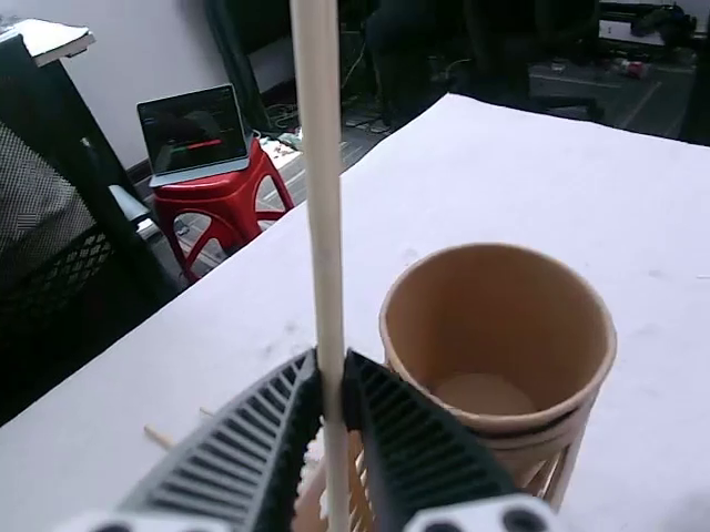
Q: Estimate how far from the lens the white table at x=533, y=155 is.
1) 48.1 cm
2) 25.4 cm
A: 1
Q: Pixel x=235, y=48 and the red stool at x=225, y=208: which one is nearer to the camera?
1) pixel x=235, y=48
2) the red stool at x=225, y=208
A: 2
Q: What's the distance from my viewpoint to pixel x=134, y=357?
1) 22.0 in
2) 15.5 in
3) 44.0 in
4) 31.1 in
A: 2
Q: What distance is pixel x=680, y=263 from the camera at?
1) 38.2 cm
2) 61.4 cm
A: 1
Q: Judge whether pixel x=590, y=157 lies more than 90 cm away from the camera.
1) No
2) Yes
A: 1
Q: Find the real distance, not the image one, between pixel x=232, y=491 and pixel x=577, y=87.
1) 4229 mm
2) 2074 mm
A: 2
